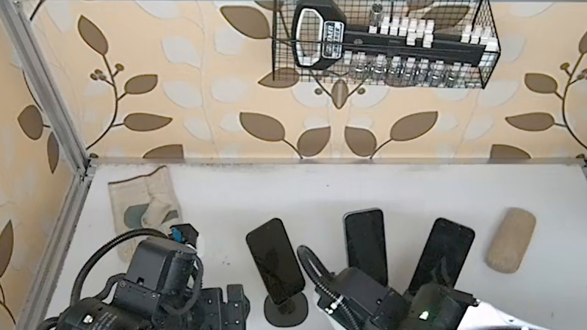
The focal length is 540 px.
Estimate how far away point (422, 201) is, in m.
1.188
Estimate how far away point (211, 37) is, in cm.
102.0
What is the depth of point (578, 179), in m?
1.211
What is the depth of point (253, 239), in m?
0.893
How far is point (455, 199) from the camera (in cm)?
119.0
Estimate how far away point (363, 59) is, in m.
0.886
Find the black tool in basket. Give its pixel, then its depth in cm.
(320, 37), 85.6 cm
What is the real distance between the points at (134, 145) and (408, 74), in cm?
66.0
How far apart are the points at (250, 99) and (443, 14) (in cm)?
41.2
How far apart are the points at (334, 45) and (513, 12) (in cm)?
36.7
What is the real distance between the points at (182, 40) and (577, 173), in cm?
90.0
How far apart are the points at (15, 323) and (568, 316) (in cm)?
103.0
